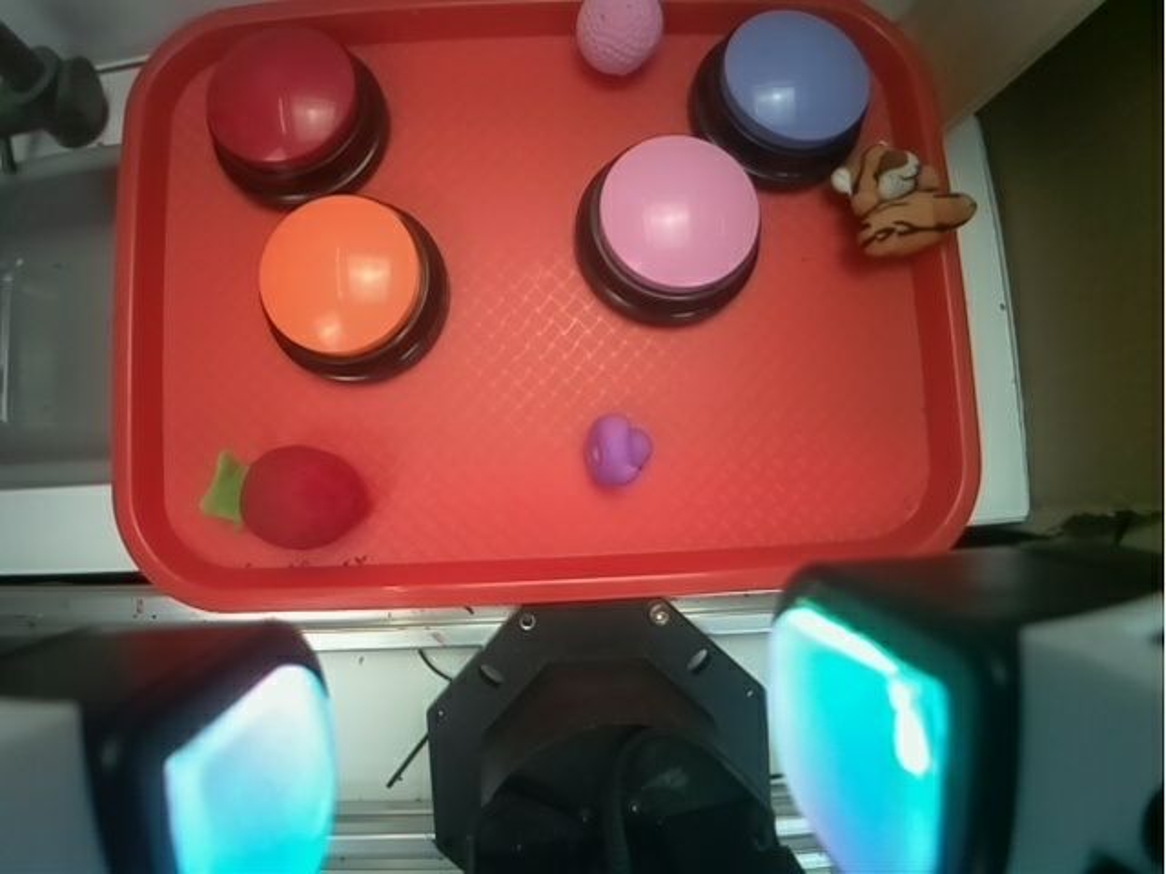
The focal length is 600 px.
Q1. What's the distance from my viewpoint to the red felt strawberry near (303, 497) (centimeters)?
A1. Approximately 24.4 cm.

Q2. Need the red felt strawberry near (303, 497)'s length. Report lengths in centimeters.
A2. That's around 6.5 cm.

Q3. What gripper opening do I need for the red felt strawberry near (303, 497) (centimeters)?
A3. About 4.2 cm across.

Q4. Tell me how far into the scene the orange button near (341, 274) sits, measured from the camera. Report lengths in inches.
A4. It's 9.8 in away.

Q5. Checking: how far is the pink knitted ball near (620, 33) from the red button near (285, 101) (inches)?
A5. Somewhere around 6.1 in.

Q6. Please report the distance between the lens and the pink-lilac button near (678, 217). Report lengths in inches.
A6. It's roughly 10.0 in from the lens.

